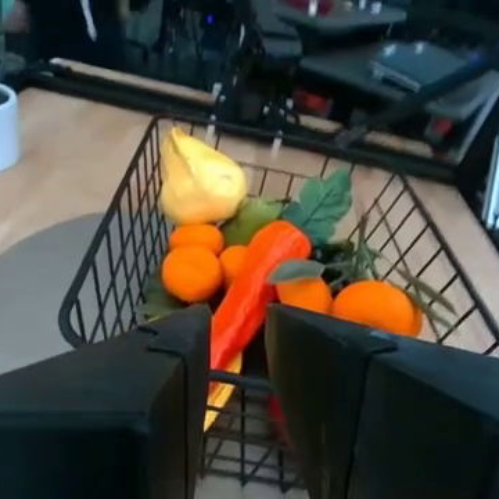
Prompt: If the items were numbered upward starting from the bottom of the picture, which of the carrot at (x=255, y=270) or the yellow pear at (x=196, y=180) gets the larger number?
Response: the yellow pear

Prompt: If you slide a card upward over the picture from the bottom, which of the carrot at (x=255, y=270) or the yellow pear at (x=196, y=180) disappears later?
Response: the yellow pear

